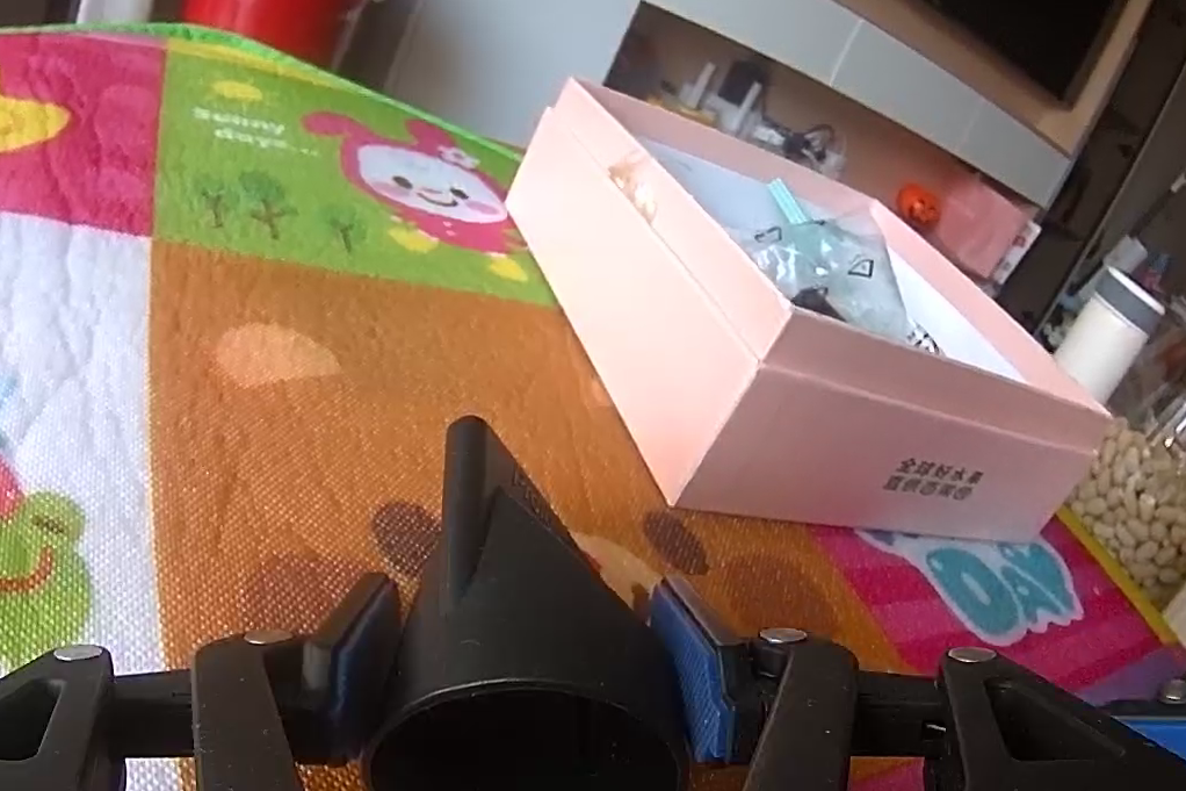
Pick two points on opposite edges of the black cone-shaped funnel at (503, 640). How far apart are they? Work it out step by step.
True size ≈ 4.0 cm
Edges: (408, 615), (680, 688)
Apparent size = √((680 - 408)² + (688 - 615)²) = 282 px
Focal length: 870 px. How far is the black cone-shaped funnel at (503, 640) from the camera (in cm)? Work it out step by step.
Distance from the camera = focal length · true size / apparent size = 870 · 4.0 / 282 = 12.3 cm
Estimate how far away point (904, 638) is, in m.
0.234
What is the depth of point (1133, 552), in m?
0.606
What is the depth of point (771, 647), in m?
0.102
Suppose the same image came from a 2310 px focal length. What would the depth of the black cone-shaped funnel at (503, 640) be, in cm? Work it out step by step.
Distance from the camera = focal length · true size / apparent size = 2310 · 4.0 / 282 = 32.8 cm
